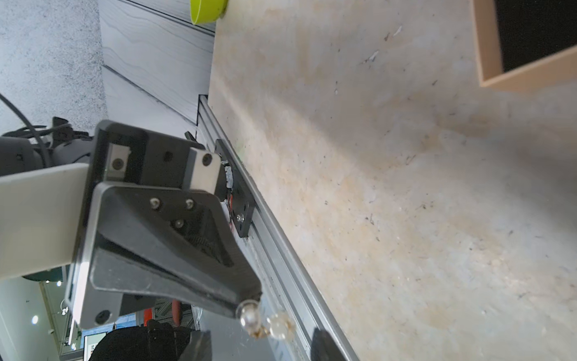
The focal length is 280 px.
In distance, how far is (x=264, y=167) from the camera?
371mm

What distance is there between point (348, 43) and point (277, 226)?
0.202m

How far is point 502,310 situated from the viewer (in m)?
0.144

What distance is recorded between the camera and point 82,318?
127 millimetres

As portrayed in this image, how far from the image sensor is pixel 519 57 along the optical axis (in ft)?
0.372

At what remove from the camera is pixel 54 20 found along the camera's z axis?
50.1 cm

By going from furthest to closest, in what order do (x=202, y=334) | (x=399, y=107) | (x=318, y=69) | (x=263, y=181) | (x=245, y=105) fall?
(x=245, y=105) → (x=263, y=181) → (x=318, y=69) → (x=399, y=107) → (x=202, y=334)

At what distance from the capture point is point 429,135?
0.568ft

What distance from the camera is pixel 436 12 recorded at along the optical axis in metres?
0.167

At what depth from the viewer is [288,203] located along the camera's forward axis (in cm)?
32.0

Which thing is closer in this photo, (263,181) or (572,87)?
(572,87)

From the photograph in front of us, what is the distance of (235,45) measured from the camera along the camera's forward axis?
464mm

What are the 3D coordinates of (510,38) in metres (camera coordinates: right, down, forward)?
(0.085, -0.051, 0.116)

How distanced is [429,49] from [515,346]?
0.149 m

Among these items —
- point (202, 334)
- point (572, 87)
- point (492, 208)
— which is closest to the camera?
point (202, 334)

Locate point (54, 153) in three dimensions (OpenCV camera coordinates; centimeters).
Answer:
(-16.1, -1.7, 17.5)

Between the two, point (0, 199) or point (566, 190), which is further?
point (566, 190)

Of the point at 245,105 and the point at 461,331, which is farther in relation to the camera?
the point at 245,105

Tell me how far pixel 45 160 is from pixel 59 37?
523 mm

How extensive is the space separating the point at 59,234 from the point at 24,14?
24.26 inches

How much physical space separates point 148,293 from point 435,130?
0.563 ft

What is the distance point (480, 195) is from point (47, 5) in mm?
727

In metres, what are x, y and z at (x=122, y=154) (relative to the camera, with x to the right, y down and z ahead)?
(-0.088, -0.012, 0.137)
